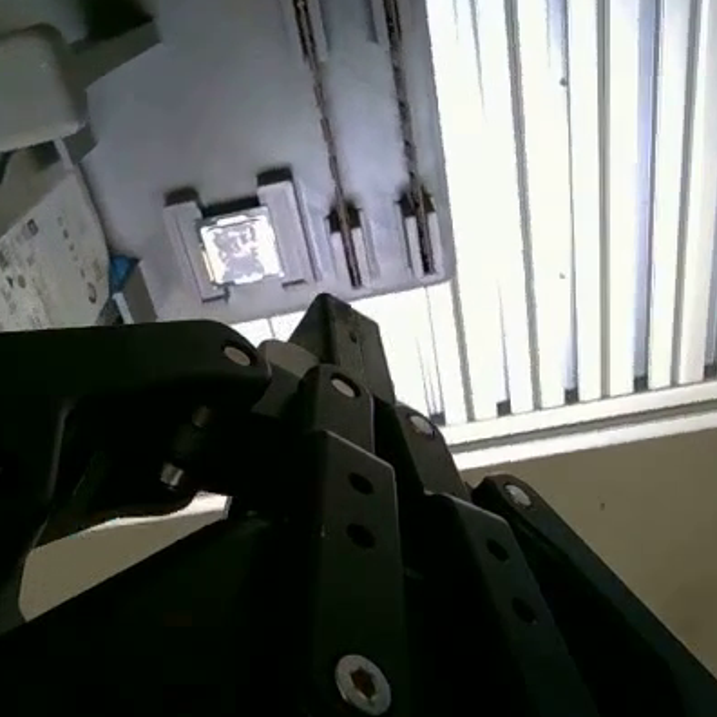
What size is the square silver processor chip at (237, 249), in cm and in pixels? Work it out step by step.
Real size ≈ 3.6 cm
Edge pixels: (206, 257), (276, 240)
Size in pixels = √((276 - 206)² + (257 - 240)²) = 72 px
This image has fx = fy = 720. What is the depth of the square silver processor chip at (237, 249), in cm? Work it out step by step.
Depth = focal length × real size / size in pixels = 720 × 3.6 / 72 = 36.0 cm
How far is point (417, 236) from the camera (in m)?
0.337
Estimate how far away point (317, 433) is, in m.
0.099
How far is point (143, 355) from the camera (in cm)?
10.0
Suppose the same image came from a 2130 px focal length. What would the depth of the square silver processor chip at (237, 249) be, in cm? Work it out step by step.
Depth = focal length × real size / size in pixels = 2130 × 3.6 / 72 = 106.5 cm
